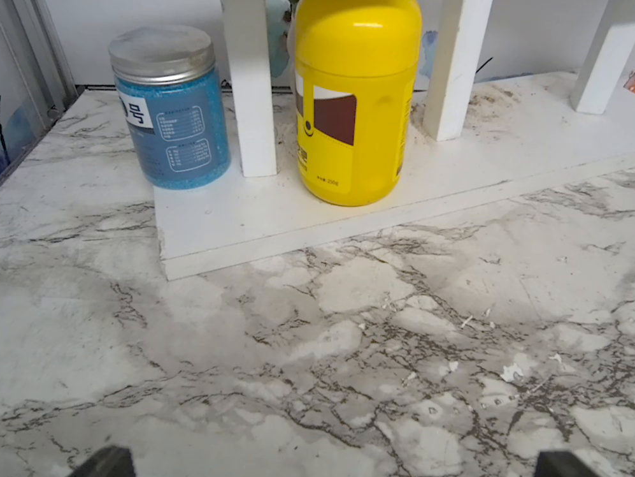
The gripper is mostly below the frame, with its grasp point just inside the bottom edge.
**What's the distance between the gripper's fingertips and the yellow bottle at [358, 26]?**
roughly 18.6 centimetres

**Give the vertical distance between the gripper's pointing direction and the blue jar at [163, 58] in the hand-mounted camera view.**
up by 5.8 centimetres

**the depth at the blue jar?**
roughly 24.7 centimetres

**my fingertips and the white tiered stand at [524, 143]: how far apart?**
roughly 32.0 centimetres

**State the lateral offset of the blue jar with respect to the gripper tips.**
left by 9.8 centimetres

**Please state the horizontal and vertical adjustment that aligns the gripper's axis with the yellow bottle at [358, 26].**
right by 1.3 centimetres, then up by 7.5 centimetres

